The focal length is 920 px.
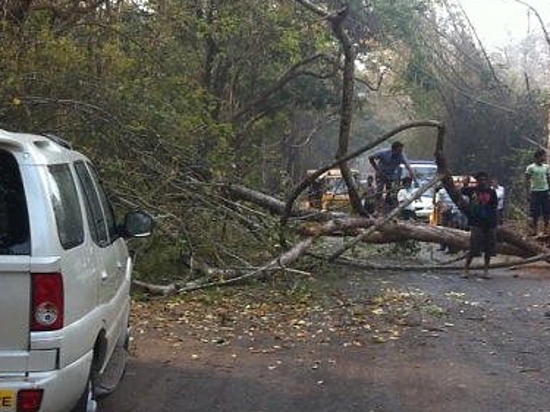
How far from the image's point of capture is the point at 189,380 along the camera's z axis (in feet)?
24.8

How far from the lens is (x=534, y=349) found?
29.9ft

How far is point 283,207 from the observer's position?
13.8 m

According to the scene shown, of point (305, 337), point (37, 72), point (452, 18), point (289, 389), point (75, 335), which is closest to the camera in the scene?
point (75, 335)

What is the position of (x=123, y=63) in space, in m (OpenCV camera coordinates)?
(-2.27, -2.14, 13.67)

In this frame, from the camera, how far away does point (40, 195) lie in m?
4.62

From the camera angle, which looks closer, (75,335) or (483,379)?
(75,335)

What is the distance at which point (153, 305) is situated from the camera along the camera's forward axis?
431 inches

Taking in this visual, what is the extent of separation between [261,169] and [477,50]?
16.0m

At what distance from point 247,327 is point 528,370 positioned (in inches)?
120

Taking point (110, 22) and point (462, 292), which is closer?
point (462, 292)

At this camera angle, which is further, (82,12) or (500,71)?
(500,71)

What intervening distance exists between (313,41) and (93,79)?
1337 cm

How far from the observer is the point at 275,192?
16670mm

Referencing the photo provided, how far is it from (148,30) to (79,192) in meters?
12.1

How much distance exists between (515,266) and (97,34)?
749 centimetres

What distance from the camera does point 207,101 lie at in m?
18.3

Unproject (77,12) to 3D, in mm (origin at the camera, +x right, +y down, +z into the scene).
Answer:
(-3166, -3098, 14449)

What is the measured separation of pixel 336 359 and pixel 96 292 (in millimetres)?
3651

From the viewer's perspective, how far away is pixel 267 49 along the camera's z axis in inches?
969

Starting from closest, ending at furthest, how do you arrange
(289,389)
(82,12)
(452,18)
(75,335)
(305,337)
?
(75,335)
(289,389)
(305,337)
(82,12)
(452,18)

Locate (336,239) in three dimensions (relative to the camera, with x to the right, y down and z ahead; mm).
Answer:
(976, 533, 15058)

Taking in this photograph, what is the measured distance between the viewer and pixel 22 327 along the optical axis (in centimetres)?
443
